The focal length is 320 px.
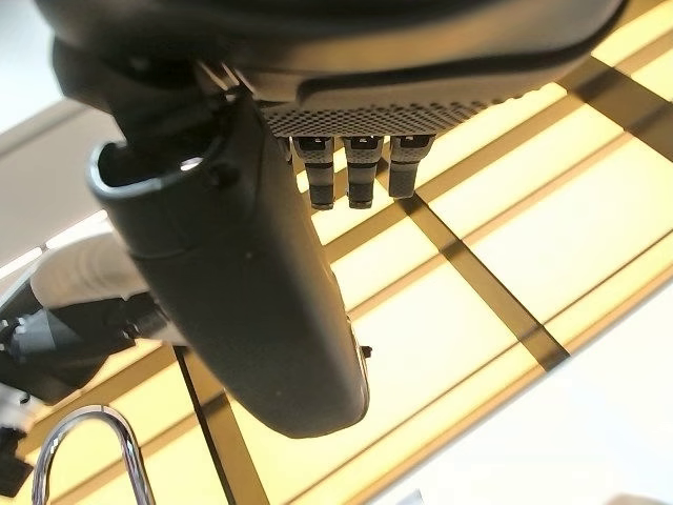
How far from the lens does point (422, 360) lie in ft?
2.314

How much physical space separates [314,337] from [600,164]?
1095mm

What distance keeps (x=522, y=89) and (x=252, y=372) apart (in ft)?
0.247

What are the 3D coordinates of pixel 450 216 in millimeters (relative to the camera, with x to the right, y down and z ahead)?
(300, -123, 812)

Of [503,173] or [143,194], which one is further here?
[503,173]

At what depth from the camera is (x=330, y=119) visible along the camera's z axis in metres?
0.070

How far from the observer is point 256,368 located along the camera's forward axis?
7.1 cm

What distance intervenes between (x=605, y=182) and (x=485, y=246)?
15.10 inches

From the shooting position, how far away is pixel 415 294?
759mm

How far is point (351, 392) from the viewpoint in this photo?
0.089 meters

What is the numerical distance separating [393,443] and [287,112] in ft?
2.313

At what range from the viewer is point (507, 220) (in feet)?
2.662

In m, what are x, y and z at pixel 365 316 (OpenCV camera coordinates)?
(0.075, 0.121, 0.742)

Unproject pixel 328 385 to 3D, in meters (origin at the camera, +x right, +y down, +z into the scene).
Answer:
(-0.001, 0.032, 0.083)

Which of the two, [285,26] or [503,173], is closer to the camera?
[285,26]

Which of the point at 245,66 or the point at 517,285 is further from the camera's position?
the point at 517,285

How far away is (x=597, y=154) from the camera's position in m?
0.853

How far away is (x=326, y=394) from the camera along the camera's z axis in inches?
3.35

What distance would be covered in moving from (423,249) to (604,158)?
567 millimetres

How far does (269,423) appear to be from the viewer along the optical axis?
8.7 cm

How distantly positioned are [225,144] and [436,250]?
31.05 inches
